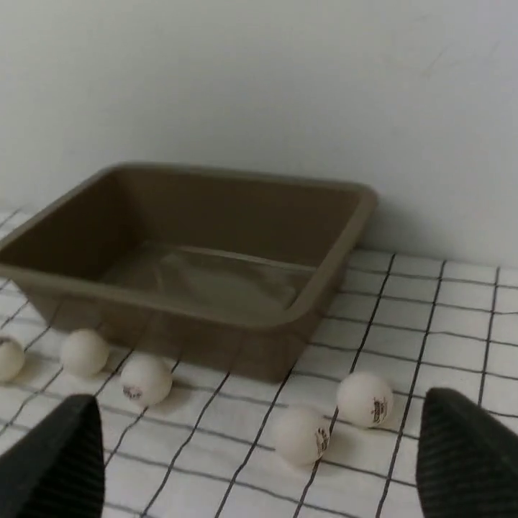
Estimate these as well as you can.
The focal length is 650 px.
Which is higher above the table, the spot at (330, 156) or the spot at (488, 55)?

The spot at (488, 55).

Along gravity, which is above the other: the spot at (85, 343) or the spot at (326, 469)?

The spot at (85, 343).

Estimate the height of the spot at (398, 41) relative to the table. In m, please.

Around 0.217 m.

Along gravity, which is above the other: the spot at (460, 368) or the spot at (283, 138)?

The spot at (283, 138).

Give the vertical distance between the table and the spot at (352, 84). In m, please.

Around 0.182 m.

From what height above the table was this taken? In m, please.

Around 0.364 m.

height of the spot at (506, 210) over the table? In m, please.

Around 0.067 m.

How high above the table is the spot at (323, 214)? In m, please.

Around 0.070 m.

